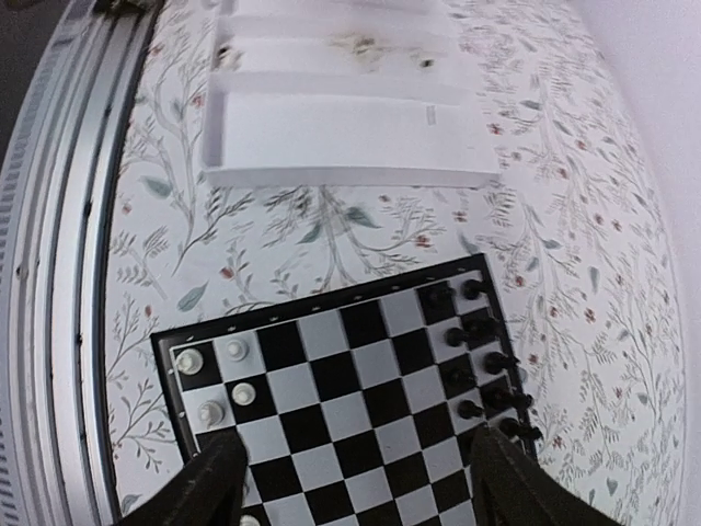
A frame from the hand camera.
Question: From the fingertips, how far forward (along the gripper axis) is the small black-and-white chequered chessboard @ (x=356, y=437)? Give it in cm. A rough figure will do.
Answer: 11 centimeters.

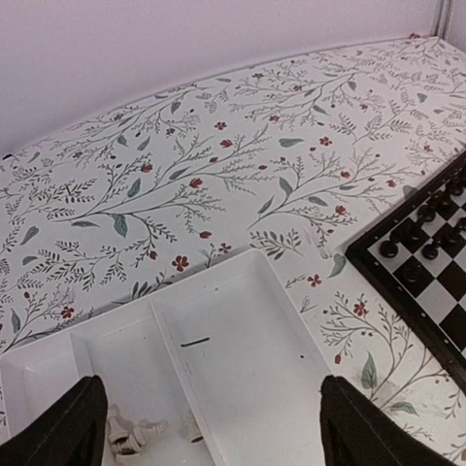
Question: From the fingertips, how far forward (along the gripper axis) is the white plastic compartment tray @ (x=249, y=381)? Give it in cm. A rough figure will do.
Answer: 11 centimeters.

